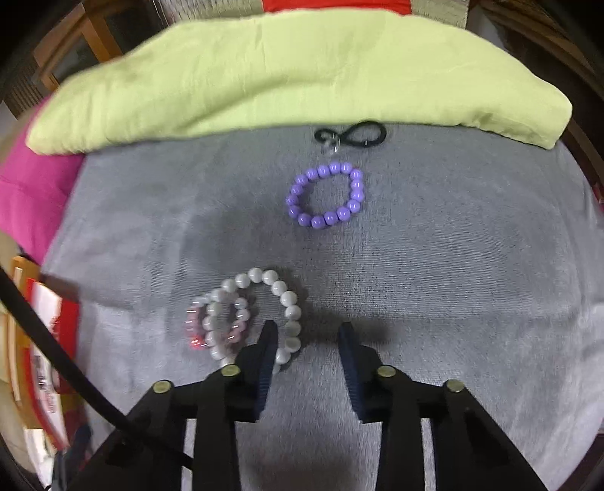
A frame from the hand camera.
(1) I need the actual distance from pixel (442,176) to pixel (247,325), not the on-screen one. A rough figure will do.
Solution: 19cm
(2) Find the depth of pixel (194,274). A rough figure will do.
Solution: 16cm
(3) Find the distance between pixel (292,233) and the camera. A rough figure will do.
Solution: 16cm
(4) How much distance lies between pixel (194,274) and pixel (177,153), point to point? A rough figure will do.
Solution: 16cm
